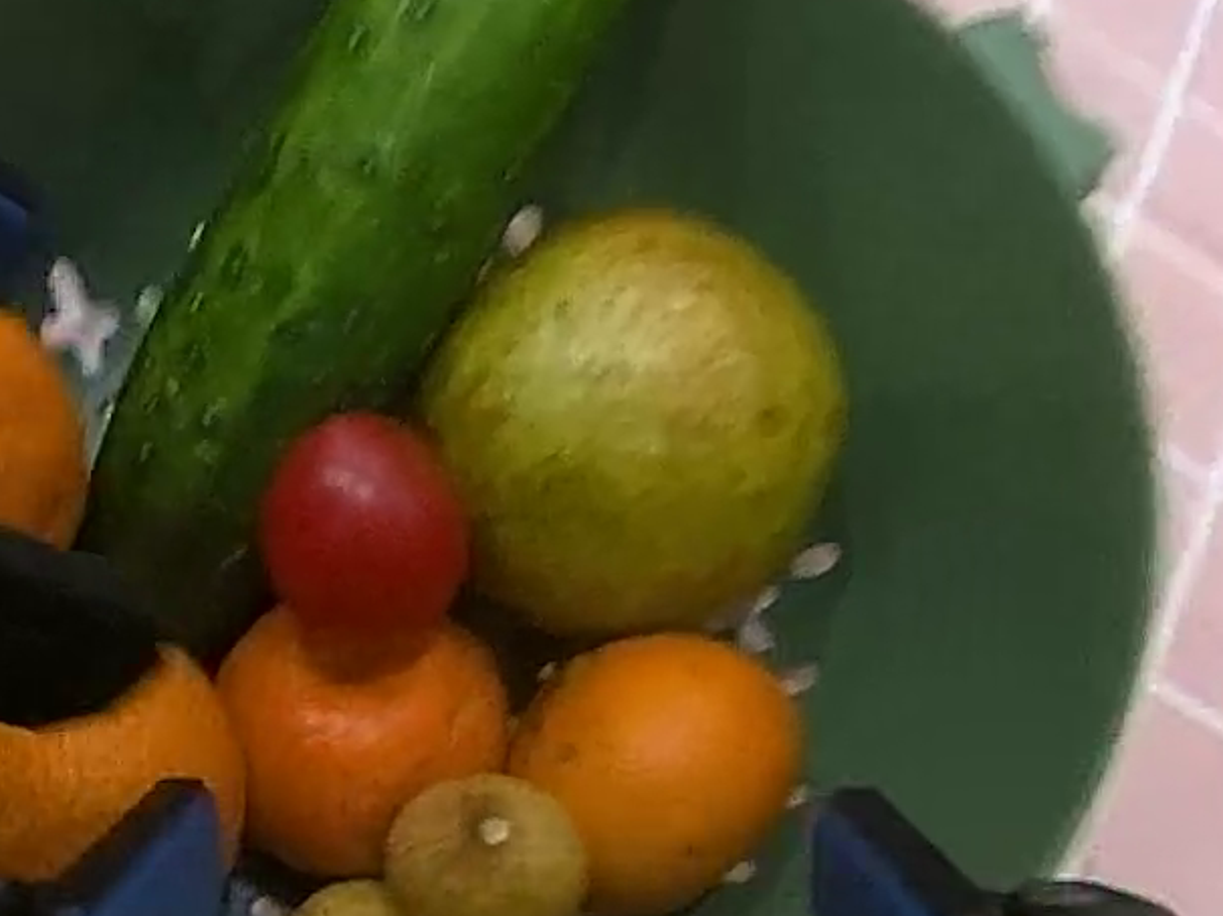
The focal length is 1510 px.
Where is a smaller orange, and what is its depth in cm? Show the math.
Pixel: (660, 741)
Edges: (604, 646), (725, 873)
Span in pixels = √((725 - 604)² + (873 - 646)²) = 257 px
Actual span ≈ 3.5 cm
Depth = focal length · actual span / span in pixels = 1510 · 3.5 / 257 = 20.6 cm
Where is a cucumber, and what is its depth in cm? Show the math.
Pixel: (358, 222)
Edges: (263, 130), (487, 257)
Span in pixels = √((487 - 263)² + (257 - 130)²) = 257 px
Actual span ≈ 3.5 cm
Depth = focal length · actual span / span in pixels = 1510 · 3.5 / 257 = 20.6 cm
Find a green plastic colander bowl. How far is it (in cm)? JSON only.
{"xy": [112, 13], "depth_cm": 22.3}
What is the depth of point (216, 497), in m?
0.204
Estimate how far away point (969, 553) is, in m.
0.196
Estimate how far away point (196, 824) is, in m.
0.129
